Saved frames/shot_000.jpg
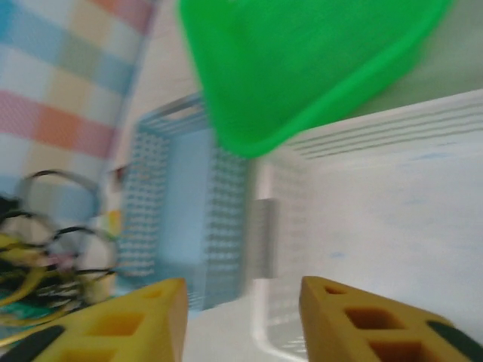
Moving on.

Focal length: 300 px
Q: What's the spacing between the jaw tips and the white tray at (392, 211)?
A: approximately 26.0cm
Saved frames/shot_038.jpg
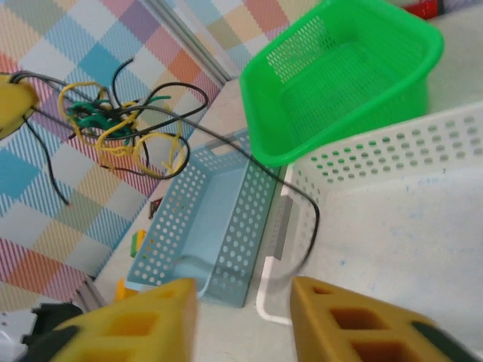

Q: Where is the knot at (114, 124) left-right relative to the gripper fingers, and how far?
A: 11.4cm to the left
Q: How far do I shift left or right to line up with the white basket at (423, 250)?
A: 18.9cm to the right
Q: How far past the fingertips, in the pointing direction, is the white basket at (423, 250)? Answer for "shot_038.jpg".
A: approximately 17.5cm
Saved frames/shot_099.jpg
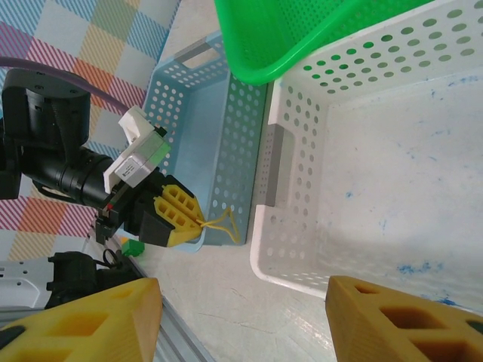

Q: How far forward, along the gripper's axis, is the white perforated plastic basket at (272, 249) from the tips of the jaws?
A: approximately 15.0cm
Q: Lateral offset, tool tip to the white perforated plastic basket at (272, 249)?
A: 3.0cm to the right
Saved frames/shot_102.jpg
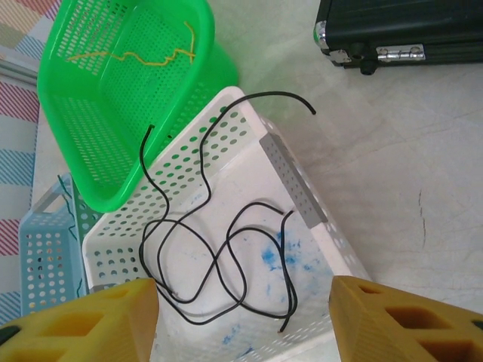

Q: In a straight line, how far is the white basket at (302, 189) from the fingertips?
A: approximately 12.6cm
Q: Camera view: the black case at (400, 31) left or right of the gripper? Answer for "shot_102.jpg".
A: right
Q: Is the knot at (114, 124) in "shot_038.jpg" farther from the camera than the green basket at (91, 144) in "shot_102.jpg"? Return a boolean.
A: false
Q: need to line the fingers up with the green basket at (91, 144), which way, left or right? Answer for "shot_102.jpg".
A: left
